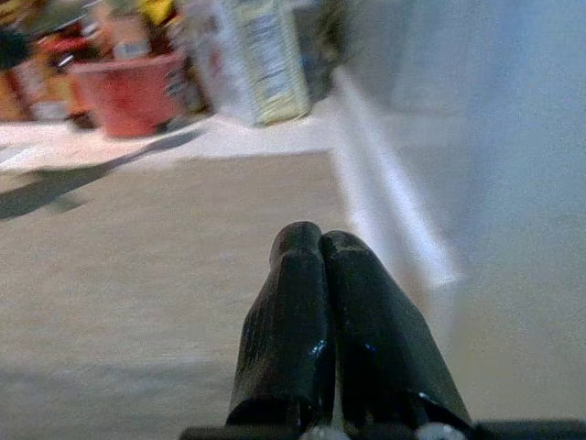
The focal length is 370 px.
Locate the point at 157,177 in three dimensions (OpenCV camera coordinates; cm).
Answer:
(-11.5, -3.3, 31.3)

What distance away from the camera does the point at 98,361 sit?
0.477 ft

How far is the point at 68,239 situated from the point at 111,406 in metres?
0.119

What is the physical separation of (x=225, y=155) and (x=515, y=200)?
0.274m

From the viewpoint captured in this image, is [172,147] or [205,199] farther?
[172,147]

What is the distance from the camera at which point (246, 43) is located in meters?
0.392

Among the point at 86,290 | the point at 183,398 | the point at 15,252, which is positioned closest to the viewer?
the point at 183,398

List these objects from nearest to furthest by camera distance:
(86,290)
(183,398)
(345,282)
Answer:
(345,282) → (183,398) → (86,290)

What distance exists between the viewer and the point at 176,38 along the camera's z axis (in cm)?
46.5

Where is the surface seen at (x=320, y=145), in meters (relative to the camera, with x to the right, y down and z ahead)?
(0.025, -0.066, 0.345)

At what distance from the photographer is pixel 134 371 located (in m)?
0.144

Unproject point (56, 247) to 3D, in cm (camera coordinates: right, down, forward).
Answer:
(-14.2, 1.9, 22.1)

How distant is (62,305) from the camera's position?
0.174 meters

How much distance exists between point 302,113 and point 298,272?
0.403 metres

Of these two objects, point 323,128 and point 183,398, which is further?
point 323,128

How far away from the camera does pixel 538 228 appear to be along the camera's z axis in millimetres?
114

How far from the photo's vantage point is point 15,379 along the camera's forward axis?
15.0 centimetres

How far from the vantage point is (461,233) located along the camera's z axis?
0.399 feet

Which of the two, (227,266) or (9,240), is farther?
(9,240)

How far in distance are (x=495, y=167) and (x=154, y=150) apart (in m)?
0.349

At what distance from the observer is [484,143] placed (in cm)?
10.5

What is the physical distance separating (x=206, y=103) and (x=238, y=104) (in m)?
0.087
